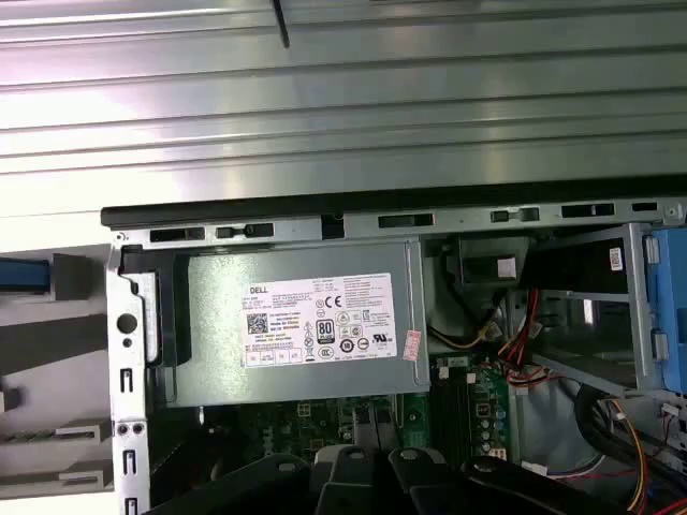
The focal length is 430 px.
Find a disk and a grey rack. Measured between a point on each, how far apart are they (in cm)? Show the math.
Disk: at (22, 274), depth ≈ 30.3 cm
Grey rack: at (64, 355), depth ≈ 31.2 cm
Difference across the image ≈ 6.6 cm
Depth difference = 31.2 - 30.3 = 0.9 cm
Total distance = sqrt(difference across the image^2 + depth difference^2) = sqrt(6.6^2 + 0.9^2) = 6.7 cm
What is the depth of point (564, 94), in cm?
38.5
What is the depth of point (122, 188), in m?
0.377
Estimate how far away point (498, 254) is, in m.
0.221
